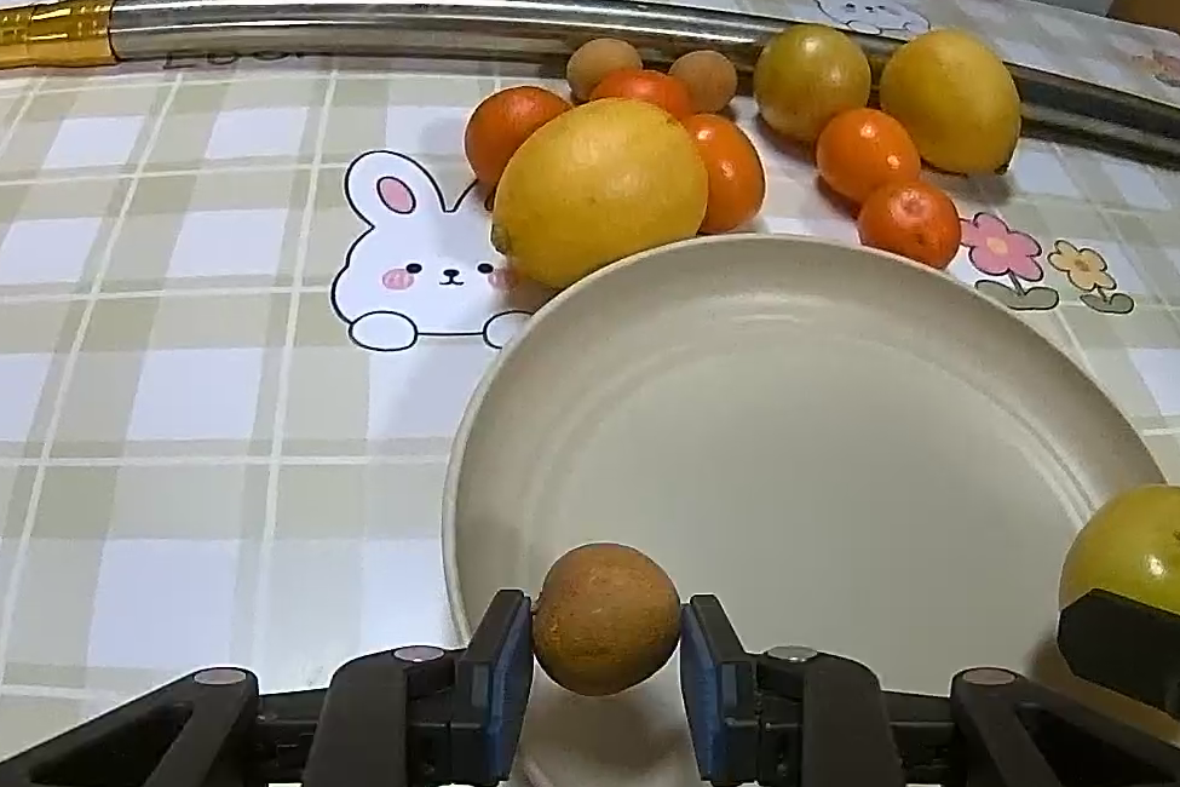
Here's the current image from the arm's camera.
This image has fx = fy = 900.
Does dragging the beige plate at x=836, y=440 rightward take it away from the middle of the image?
yes

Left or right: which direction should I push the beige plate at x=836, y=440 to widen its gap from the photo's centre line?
right

